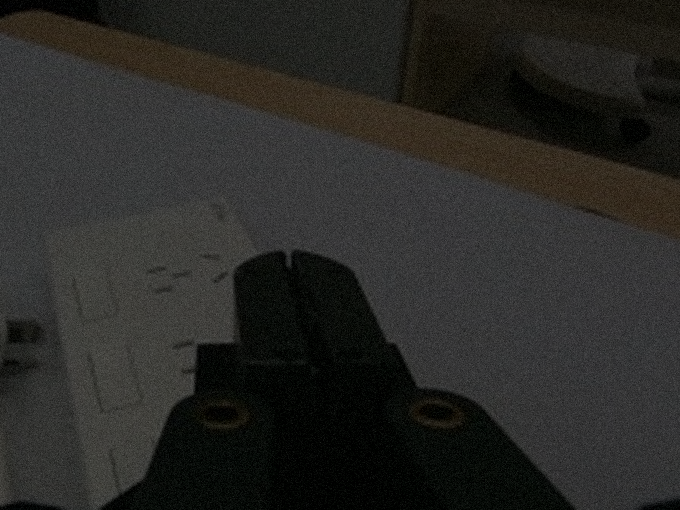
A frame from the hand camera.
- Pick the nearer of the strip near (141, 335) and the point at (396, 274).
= strip near (141, 335)
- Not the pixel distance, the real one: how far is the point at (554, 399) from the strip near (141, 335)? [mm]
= 154
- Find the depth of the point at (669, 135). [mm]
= 1724
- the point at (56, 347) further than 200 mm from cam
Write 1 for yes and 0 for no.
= 1
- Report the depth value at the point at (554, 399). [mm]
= 259
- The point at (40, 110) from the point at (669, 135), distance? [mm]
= 1642
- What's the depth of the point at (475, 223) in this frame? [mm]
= 344
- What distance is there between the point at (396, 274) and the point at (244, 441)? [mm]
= 247
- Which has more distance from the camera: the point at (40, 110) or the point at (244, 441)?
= point at (40, 110)
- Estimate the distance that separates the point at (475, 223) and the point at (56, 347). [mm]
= 209
